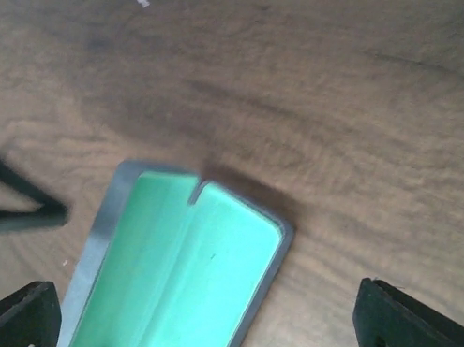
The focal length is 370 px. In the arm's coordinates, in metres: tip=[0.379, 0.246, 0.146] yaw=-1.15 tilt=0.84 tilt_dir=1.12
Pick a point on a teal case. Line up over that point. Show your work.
Teal case: at (182, 256)
Going straight down, the gripper lands at: (343, 266)
Error right in the picture ≈ -0.109 m
Error up in the picture ≈ 0.002 m
Picture right, in the arm's axes = (cos(yaw), sin(yaw)) = (cos(-1.15), sin(-1.15)) = (0.408, -0.913)
Picture up, in the arm's axes = (-sin(yaw), cos(yaw)) = (0.913, 0.408)
Move = error right · picture right + error up · picture up = -0.109 · (0.408, -0.913) + 0.002 · (0.913, 0.408) = (-0.043, 0.100) m
Goal = tip + move = (0.379, 0.246) + (-0.043, 0.100) = (0.336, 0.346) m
Distance to move = √((-0.043)² + 0.100²) = 0.109 m
Already lined up (within 0.02 m)? 0.109 ≥ 0.02, so no
